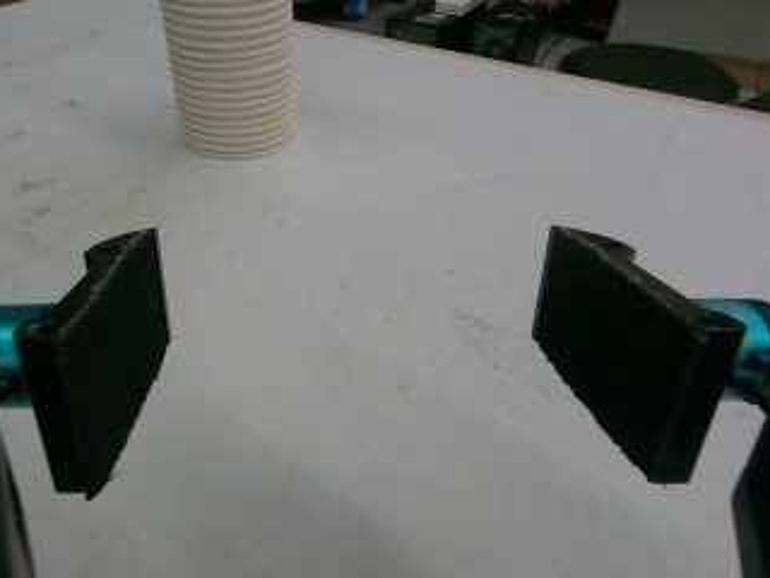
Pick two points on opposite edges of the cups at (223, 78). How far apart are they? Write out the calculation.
Real size ≈ 6.7 cm
Edges: (173, 80), (291, 77)
Size in pixels = √((291 − 173)² + (80 − 77)²) = 118 px
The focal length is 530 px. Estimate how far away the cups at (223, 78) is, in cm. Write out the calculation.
Depth = focal length × real size / size in pixels = 530 × 6.7 / 118 = 30.1 cm
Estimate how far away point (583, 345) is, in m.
0.10
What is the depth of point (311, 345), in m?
0.20
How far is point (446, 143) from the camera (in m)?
0.32
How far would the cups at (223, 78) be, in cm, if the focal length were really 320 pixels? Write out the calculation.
Depth = focal length × real size / size in pixels = 320 × 6.7 / 118 = 18.2 cm
